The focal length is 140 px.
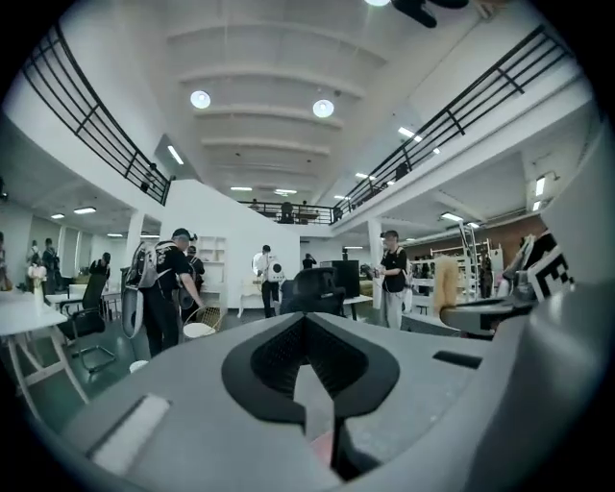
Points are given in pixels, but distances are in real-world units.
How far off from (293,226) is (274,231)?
4.943ft

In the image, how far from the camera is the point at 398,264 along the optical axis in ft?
5.807

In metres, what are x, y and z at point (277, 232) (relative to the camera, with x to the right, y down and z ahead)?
(-0.723, -0.267, 3.717)

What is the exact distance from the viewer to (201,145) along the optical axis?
382.4 cm

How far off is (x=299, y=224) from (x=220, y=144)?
4054mm

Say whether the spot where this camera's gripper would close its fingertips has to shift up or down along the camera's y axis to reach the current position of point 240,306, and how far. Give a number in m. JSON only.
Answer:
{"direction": "down", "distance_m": 1.379}

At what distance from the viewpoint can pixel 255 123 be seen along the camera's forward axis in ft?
12.172

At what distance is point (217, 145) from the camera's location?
13.355 feet

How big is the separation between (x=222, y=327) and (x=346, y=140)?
6.141 meters

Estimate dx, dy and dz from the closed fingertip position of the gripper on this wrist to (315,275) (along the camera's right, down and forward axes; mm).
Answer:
(53, 138, 714)

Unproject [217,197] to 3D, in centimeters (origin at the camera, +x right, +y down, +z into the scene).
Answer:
(-221.1, -113.7, 326.9)

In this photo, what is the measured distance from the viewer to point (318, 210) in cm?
572.0

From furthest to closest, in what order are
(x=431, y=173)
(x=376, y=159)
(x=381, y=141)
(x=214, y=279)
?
(x=376, y=159) → (x=381, y=141) → (x=214, y=279) → (x=431, y=173)

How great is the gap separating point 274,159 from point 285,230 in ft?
10.925

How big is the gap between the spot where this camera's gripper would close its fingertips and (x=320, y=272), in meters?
0.736

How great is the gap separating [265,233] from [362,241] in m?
4.245

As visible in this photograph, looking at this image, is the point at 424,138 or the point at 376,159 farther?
the point at 376,159

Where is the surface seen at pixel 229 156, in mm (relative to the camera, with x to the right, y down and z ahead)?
(-2867, -3265, 4655)

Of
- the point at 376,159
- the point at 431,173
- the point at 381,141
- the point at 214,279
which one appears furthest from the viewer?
the point at 376,159

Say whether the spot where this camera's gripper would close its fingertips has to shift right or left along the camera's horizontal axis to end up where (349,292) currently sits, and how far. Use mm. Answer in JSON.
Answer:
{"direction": "right", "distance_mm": 520}

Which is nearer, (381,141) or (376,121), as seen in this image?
(376,121)

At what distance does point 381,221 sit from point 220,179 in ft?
21.162

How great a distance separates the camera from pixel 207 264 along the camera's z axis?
9.801ft

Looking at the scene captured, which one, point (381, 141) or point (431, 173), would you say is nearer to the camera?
point (431, 173)

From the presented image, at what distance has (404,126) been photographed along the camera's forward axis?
303.9 centimetres

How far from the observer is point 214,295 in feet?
9.663

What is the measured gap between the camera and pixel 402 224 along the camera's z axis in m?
4.088
